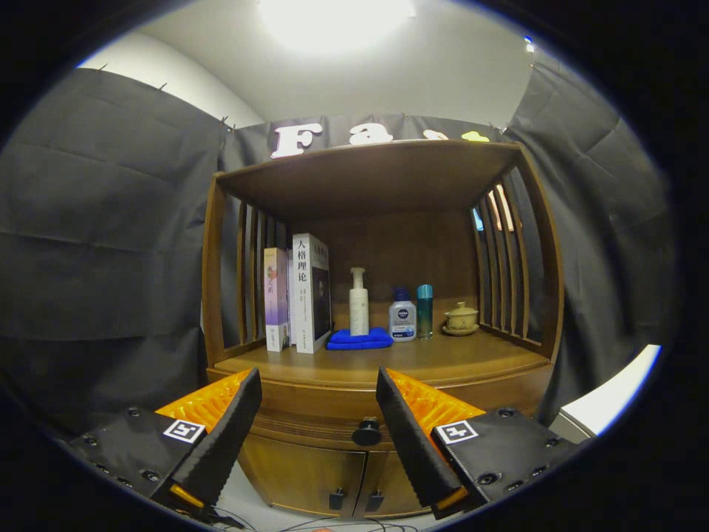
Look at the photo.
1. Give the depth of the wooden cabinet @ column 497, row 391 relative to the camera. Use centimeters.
24.9
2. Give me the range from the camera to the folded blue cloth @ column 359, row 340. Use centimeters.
46.2
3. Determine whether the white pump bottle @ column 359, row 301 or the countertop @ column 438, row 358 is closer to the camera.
countertop
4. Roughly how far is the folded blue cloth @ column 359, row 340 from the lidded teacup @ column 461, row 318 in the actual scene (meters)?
0.241
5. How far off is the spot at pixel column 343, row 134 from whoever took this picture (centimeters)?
123.1
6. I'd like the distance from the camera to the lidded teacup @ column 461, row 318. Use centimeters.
50.4
